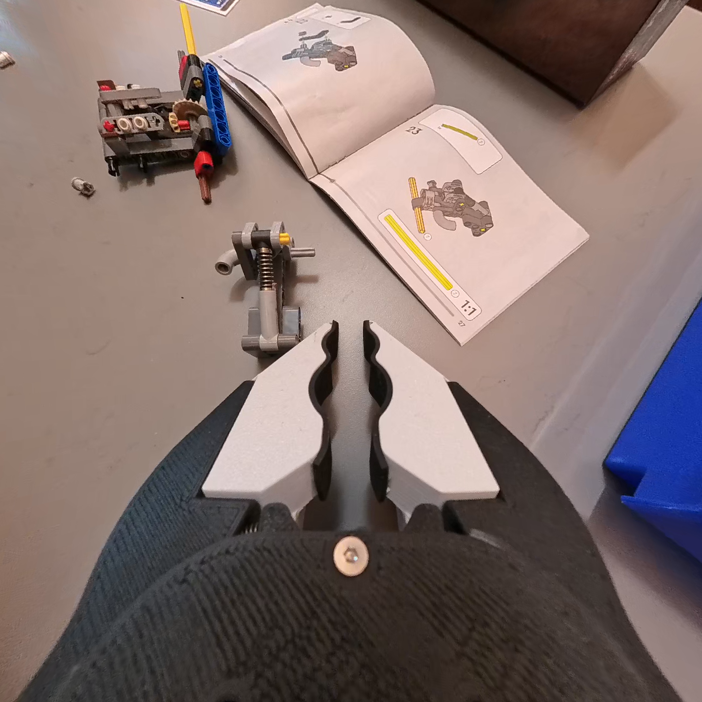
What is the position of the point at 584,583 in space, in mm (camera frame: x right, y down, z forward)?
(39, 39, 50)

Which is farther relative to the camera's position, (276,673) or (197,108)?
(197,108)

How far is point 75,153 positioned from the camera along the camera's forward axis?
0.609 ft

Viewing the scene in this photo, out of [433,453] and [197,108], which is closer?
[433,453]

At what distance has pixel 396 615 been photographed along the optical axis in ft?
0.142

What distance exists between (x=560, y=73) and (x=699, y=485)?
24.5 centimetres

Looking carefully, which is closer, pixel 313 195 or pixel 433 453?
pixel 433 453

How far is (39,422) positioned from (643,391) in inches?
11.63

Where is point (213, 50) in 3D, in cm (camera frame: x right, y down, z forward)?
(-9.9, -21.6, 21.2)

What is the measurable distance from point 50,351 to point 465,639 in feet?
0.677

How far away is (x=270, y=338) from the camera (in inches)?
5.08

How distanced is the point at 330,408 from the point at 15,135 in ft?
0.880

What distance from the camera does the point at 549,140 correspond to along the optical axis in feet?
0.623

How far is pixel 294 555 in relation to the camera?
50 mm

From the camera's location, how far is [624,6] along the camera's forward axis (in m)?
0.154

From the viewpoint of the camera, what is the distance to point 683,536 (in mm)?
98

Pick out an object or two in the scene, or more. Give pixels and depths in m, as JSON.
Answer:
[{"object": "open instruction booklet", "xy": [399, 159], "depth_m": 0.176}, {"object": "spring shock assembly", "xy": [267, 281], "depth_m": 0.128}]

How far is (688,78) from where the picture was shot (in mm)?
204
